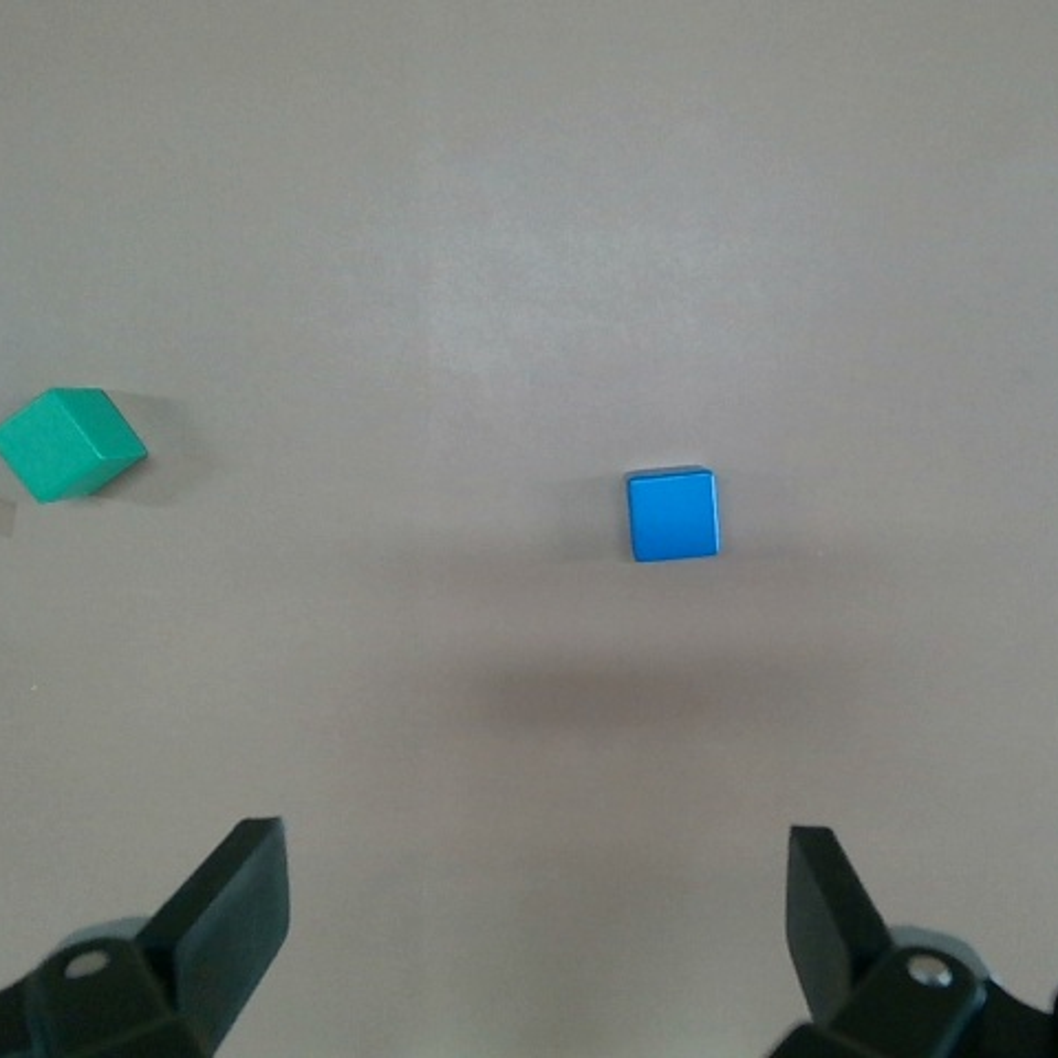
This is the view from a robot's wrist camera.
1. Do you know how wide the blue cube located at (x=675, y=497) is in centimetres? Just the number.
5.1
2. Do you know how wide the green cube located at (x=69, y=441) is in centimetres? Just the number.
6.6
3. Could you tell me how far apart the blue cube located at (x=675, y=497) and the green cube located at (x=69, y=441) really are in centimetres? Just the number.
34.6
